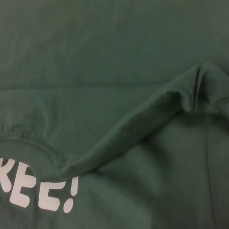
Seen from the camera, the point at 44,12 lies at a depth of 394mm.
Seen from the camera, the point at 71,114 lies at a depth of 311mm.
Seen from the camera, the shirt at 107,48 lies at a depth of 313mm.
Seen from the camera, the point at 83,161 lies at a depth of 242mm.
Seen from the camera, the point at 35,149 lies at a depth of 320mm.
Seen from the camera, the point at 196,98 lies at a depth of 213mm.
